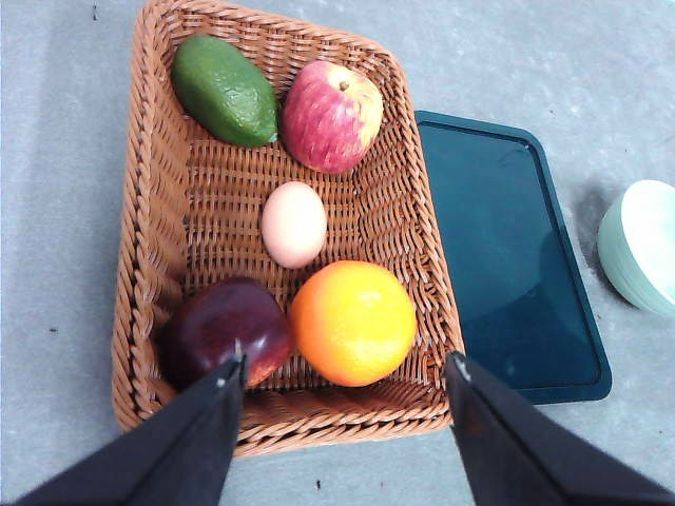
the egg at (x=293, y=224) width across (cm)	4
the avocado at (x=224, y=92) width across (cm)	5
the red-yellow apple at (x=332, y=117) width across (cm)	7
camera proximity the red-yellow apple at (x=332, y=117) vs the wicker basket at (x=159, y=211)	wicker basket
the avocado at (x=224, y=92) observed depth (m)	0.32
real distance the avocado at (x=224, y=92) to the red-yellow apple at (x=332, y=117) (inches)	3
